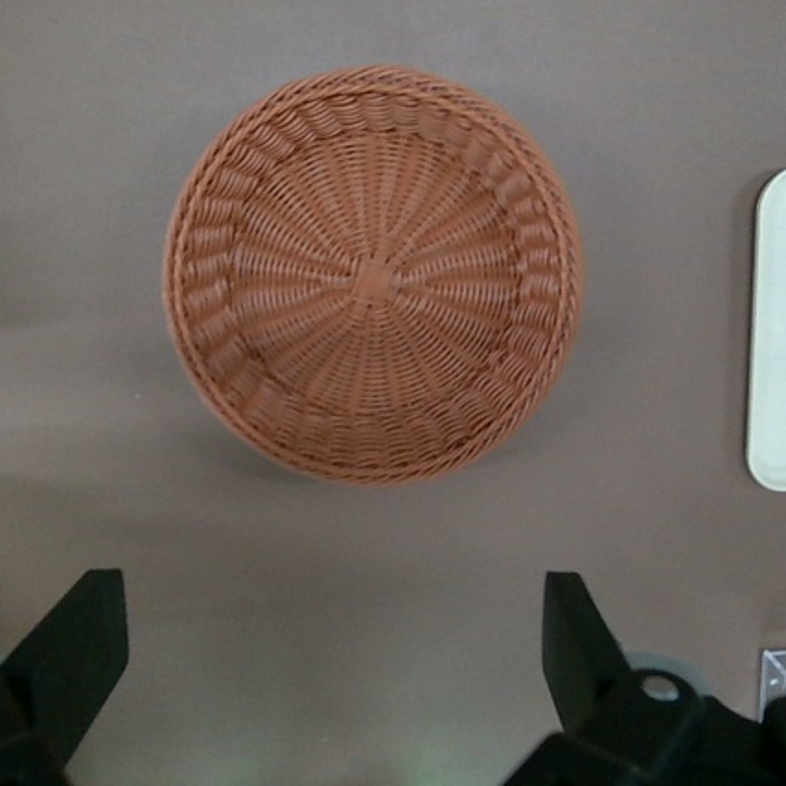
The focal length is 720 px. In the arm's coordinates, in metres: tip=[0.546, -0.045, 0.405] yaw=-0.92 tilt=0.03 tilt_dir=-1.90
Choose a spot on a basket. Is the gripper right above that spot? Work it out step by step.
Basket: pixel (372, 273)
Where the gripper would land: (364, 323)
Gap right in the picture ≈ 0.006 m
Gap up in the picture ≈ 0.038 m
Picture right, in the arm's axes = (cos(yaw), sin(yaw)) = (cos(-0.92), sin(-0.92)) = (0.606, -0.796)
Picture up, in the arm's axes = (-sin(yaw), cos(yaw)) = (0.796, 0.606)
Move = gap right × picture right + gap up × picture up = 0.006 × (0.606, -0.796) + 0.038 × (0.796, 0.606) = (0.034, 0.018) m
New position = tip + move = (0.546, -0.045) + (0.034, 0.018) = (0.580, -0.027) m
Distance to move = √(0.034² + 0.018²) = 0.038 m
Lined up (within 0.02 m)? 0.038 ≥ 0.02, so no
